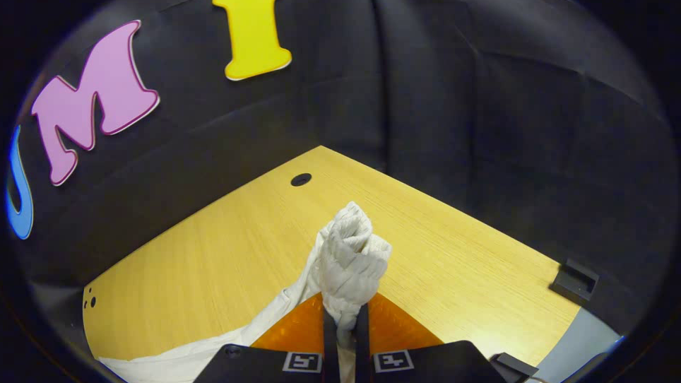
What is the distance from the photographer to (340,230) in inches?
5.01

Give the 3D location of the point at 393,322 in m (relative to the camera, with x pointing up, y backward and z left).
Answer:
(-0.070, -0.089, -0.025)

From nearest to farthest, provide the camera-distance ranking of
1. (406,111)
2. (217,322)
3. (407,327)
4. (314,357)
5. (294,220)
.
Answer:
(314,357), (407,327), (217,322), (294,220), (406,111)

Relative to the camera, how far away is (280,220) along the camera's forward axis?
377 millimetres

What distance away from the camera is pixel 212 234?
0.38m

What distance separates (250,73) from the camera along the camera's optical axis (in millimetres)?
383

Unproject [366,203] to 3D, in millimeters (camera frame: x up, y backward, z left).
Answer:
(-23, -365, -43)

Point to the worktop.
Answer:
(455, 253)

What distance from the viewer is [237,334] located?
192 millimetres

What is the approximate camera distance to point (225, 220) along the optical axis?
41.2 cm

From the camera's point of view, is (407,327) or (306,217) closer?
(407,327)

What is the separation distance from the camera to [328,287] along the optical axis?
0.11 meters

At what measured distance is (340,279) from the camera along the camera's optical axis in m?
0.11

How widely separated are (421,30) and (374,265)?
0.56 meters

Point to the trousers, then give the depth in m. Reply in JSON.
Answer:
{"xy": [350, 256], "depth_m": 0.113}

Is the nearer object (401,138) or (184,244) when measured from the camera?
(184,244)

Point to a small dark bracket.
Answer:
(573, 281)

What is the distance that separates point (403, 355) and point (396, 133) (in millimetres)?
588

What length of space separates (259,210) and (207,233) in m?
0.12
